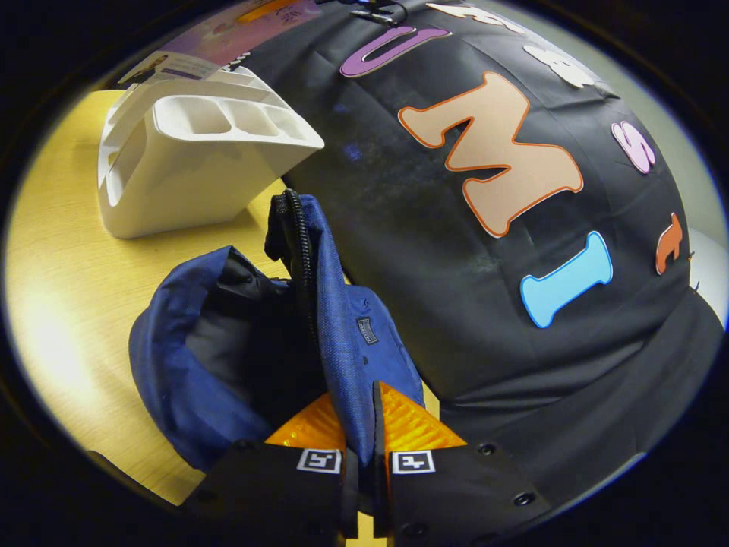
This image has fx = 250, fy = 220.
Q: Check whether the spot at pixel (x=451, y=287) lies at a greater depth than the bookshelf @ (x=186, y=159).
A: yes
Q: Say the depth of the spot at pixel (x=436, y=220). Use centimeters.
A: About 50 centimeters from the camera.
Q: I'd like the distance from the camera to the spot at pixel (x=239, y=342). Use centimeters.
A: 17 centimeters, roughly.
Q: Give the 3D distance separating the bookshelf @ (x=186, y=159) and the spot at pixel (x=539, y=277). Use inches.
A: 25 inches
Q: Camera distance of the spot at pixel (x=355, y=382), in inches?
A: Estimated at 3 inches.
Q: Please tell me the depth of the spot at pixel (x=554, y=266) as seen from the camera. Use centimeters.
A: The spot at pixel (x=554, y=266) sits about 44 centimeters away.
